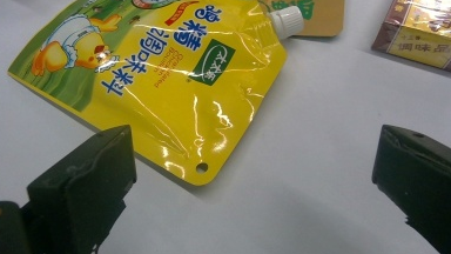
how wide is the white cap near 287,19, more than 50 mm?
No
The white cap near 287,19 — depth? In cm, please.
18.6
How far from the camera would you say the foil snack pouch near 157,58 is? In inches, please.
7.0
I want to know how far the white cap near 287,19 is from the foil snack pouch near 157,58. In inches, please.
3.8
